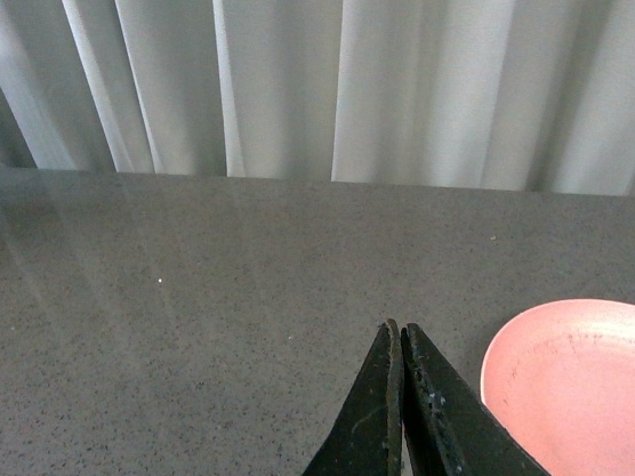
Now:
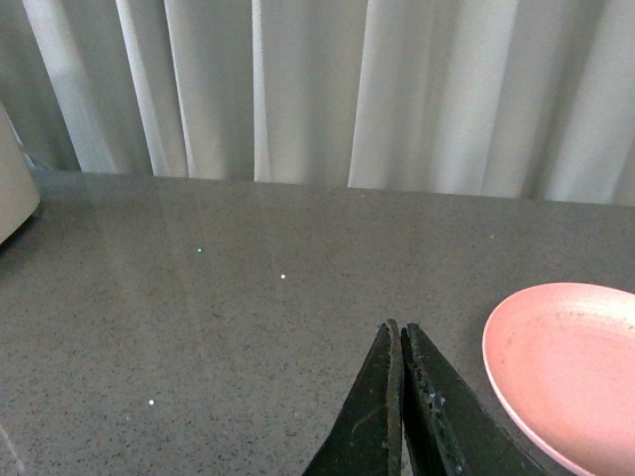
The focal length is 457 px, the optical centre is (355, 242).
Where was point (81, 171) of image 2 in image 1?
[36, 168]
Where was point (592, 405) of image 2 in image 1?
[615, 459]
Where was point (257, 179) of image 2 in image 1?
[230, 173]
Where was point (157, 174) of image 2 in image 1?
[119, 169]
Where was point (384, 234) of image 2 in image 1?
[370, 237]
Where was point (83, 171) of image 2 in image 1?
[39, 168]
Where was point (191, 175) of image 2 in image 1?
[156, 169]
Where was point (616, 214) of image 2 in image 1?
[632, 207]
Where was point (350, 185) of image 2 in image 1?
[333, 178]
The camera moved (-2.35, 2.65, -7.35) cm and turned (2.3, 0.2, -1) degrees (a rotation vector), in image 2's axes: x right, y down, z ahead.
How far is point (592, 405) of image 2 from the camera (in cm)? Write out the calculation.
In image 1: (615, 459)
Lens distortion: small
Without the rotation = (615, 459) rotated by (-2.3, -0.2, 1) degrees = (614, 486)
Parallax in y = 486 - 405 = 81 px
Pixels from centre = 486 - 242 = 244 px
Depth = (focal length · move down - pixels from centre · move ahead) / parallax = (457 · 2.65 - 244 · (-7.35)) / 81 = (1211.05 - (-1793.4)) / 81 = 3004.45 / 81 = 37.1 cm
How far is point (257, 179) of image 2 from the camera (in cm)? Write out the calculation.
In image 1: (230, 173)
Lens distortion: small
Without the rotation = (230, 173) rotated by (-2.3, -0.2, 1) degrees = (230, 189)
Parallax in x = 230 - 257 = -27 px
Pixels from centre = 230 - 355 = -125 px
Depth = (focal length · move right - pixels from centre · move ahead) / parallax = (457 · (-2.35) - (-125) · (-7.35)) / (-27) = (-1073.95 - 918.75) / (-27) = -1992.7 / (-27) = 73.8 cm
